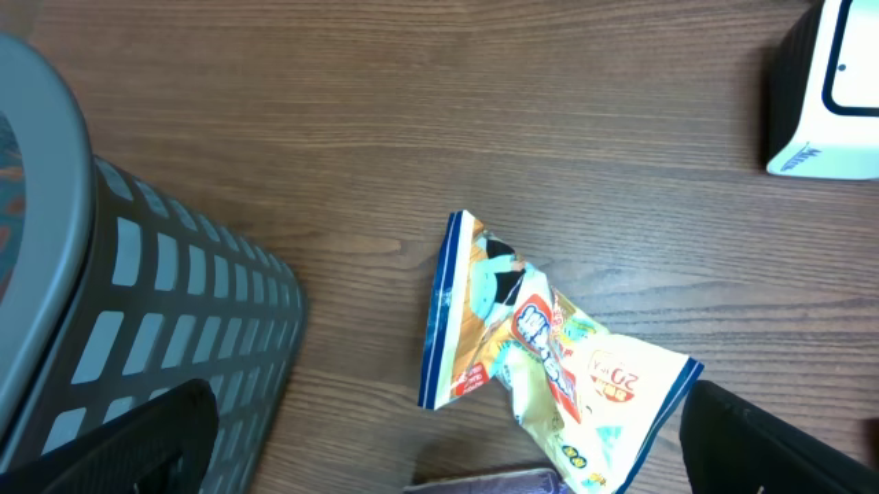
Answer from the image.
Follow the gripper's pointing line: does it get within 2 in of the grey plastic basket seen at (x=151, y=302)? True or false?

False

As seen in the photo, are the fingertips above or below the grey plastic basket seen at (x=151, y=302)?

Below

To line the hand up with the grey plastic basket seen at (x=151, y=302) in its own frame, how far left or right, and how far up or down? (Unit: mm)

Left: 120 mm and down: 29 mm

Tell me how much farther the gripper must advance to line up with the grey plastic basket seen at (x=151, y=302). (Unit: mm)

84 mm

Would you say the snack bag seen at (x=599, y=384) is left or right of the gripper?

Right

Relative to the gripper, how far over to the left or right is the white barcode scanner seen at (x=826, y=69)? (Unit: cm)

Right: 25.8 cm

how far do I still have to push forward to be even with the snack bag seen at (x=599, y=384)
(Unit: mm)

170 mm

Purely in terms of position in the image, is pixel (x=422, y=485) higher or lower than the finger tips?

Lower

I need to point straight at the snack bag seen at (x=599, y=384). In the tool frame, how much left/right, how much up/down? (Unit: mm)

Right: 112 mm and down: 154 mm

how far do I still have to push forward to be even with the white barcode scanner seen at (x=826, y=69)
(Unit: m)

0.250 m

